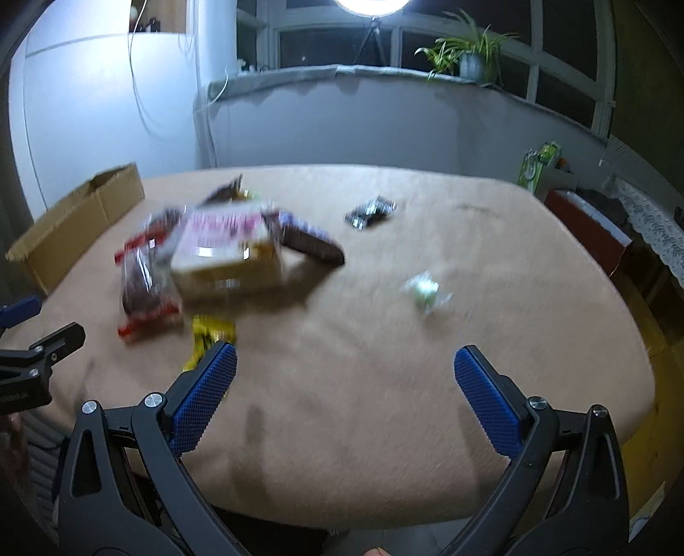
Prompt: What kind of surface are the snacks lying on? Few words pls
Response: A plain tan tabletop

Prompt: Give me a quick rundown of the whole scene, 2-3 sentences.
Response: Two gripper jaws with blue textured pads reach over a tan table holding packaged snacks, mostly piled on the left, with a couple of small wrapped items further right. An open cardboard box sits at the left edge. Behind the table are a pale wall, windows with a plant on the ledge, and a bright lamp.

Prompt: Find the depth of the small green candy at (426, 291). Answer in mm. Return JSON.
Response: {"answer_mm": 173}

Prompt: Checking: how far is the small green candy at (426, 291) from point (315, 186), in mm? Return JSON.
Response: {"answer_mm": 226}

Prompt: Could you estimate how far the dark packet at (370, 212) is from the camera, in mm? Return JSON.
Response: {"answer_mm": 267}

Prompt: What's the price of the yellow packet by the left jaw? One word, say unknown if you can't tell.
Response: Unknown

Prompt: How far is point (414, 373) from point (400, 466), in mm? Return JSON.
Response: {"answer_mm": 55}

